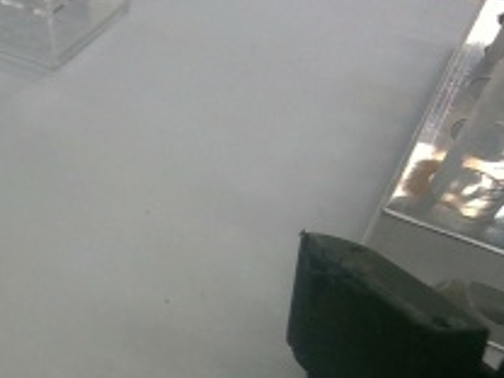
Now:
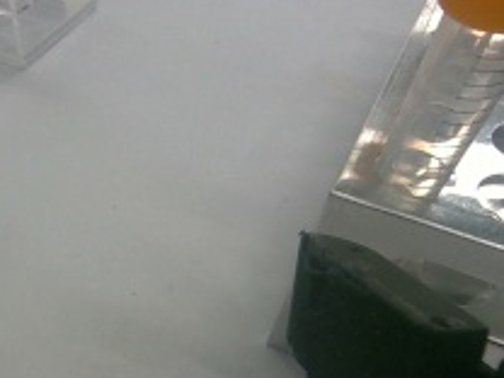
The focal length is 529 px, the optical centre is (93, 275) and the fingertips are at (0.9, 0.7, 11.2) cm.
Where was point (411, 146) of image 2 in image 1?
[467, 165]
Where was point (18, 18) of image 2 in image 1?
[53, 17]
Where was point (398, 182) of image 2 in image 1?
[451, 202]
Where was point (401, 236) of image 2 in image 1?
[450, 256]
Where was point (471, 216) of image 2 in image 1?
out of view
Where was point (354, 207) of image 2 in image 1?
[406, 226]
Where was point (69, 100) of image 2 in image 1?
[100, 102]
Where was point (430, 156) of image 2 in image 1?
[484, 175]
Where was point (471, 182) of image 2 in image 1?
out of view
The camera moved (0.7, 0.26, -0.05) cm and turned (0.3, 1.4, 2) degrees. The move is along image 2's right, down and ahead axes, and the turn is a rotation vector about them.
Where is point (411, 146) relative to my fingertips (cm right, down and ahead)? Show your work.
In image 1: (467, 165)
Lens distortion: small
Without the rotation = (467, 165) rotated by (-0.3, -1.4, -2) degrees = (444, 157)
Disparity in x = 444 - 411 = 33 px
Pixels from centre = 444 - 93 = 351 px
Depth = (focal length · move right - pixels from centre · move ahead) / disparity = (529 · 0.7 - 351 · (-0.05)) / 33 = (370.3 - (-17.55)) / 33 = 387.85 / 33 = 11.8 cm
Right of the camera = (x - centre x) · depth / focal length = (411 - 93) · 11.8 / 529 = 7.1 cm
Down from the camera = (y - centre y) · depth / focal length = (146 - 275) · 11.8 / 529 = -2.9 cm
From the fingertips = (right, down, depth) - fingertips = (7.1, -2.9, 11.8) - (0.9, 0.7, 11.2) = (6.2, -3.6, 0.6) cm
Would closing now pinch that exact spot? no
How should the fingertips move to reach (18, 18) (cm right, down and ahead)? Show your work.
In image 1: (53, 17)
Lens distortion: small, but the parallax is too slight for a reliable depth
Depth by eye ≈ 28.3 cm
Right of the camera ≈ -4.1 cm
Down from the camera ≈ -13.9 cm
From the fingertips = (right, down, depth) - fingertips = (-4.1, -13.9, 28.3) - (0.9, 0.7, 11.2) = (-5.0, -14.6, 17.1) cm
Would closing now pinch that exact spot? no
